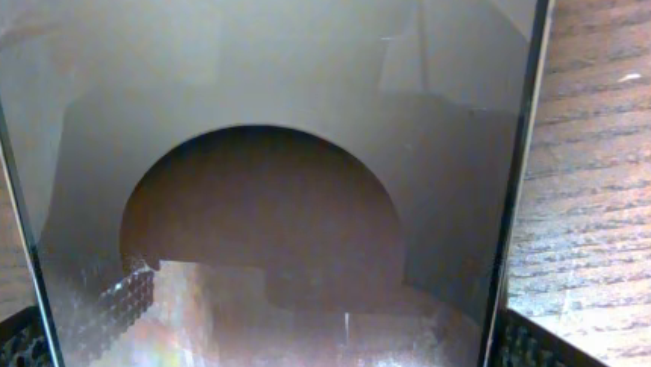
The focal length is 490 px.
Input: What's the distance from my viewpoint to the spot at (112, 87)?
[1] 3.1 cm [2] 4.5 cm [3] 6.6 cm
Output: 3
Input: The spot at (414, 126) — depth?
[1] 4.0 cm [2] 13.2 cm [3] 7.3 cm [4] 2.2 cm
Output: 3
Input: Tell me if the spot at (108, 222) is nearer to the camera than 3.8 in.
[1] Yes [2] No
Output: 1
